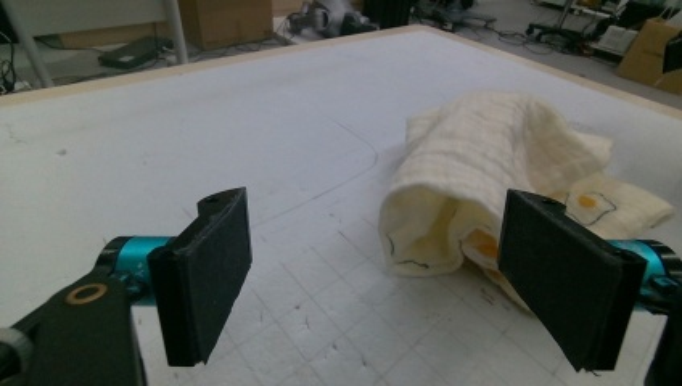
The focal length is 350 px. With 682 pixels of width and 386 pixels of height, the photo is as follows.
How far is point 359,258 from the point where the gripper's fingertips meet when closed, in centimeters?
8.2

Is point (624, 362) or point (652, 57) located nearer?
point (624, 362)

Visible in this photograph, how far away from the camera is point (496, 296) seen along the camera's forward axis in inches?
7.03

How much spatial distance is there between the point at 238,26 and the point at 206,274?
246.6 centimetres

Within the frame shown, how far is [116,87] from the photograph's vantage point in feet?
1.042

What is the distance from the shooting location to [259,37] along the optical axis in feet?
7.708

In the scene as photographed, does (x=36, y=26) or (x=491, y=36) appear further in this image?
(x=491, y=36)

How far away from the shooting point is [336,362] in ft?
0.480

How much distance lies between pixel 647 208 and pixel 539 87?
260mm

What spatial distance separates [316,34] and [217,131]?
7.790 ft

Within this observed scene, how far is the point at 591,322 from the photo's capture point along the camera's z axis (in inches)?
2.59

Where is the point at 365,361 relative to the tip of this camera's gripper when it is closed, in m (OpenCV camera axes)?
(0.001, 0.064, 0.035)

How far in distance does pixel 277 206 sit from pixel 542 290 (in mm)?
161

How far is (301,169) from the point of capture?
24.8cm

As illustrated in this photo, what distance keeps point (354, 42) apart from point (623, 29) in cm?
317.6

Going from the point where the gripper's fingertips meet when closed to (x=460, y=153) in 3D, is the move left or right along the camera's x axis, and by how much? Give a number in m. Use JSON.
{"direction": "right", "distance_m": 0.042}

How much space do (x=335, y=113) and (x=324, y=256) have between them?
166mm

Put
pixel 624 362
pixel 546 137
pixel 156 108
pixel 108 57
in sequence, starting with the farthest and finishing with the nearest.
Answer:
pixel 108 57
pixel 156 108
pixel 546 137
pixel 624 362

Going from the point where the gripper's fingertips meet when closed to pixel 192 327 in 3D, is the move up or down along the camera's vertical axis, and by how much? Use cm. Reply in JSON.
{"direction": "down", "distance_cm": 1.9}

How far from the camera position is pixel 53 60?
6.109 ft

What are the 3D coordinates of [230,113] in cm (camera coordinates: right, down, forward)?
(-9.5, -6.9, 30.0)

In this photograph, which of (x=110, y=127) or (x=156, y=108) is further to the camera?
(x=156, y=108)

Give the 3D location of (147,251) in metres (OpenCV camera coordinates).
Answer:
(-0.042, 0.013, 0.075)

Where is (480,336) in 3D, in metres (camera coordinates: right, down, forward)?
(0.064, 0.067, 0.161)

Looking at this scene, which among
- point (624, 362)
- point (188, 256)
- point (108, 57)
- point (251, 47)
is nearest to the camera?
point (188, 256)

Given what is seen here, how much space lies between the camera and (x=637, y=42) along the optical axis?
236.4cm

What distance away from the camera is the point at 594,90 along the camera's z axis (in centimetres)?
42.4
